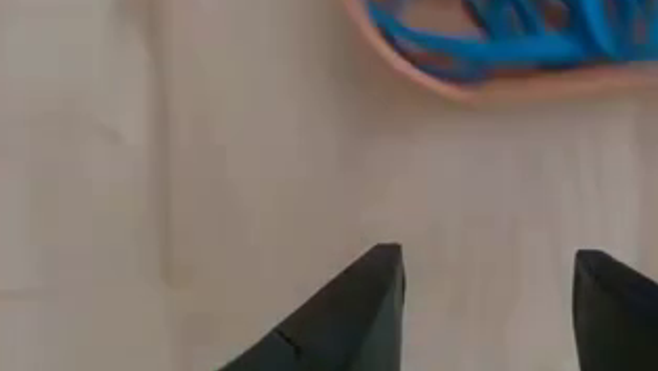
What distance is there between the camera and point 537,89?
163mm

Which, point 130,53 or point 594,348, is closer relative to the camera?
point 594,348

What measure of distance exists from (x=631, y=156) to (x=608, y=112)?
1.6cm

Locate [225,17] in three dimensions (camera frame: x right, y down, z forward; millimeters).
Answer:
(-29, -48, 198)

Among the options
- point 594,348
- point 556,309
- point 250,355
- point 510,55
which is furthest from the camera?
point 556,309

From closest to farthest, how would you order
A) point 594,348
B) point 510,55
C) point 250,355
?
point 250,355 → point 594,348 → point 510,55

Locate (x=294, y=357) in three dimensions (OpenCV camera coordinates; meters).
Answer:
(-0.003, 0.017, 0.069)

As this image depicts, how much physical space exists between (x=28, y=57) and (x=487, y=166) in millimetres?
132

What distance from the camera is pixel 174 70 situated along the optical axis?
19.7 centimetres

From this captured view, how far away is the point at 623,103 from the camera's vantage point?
0.20 meters

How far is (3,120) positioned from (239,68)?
0.209 feet

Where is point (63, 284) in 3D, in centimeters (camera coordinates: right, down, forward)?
(-7.0, 2.6, 19.7)

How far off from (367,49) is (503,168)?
0.178ft

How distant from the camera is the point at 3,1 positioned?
7.71 inches

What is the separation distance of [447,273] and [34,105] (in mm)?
124

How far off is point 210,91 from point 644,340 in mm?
148

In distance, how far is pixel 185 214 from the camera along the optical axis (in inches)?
7.79

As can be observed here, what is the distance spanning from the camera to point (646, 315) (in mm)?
77

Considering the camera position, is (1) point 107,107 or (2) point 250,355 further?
(1) point 107,107

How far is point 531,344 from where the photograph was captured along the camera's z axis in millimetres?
201

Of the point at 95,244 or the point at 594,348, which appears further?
the point at 95,244

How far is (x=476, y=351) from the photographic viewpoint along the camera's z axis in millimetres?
201

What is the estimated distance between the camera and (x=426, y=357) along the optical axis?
0.20 m
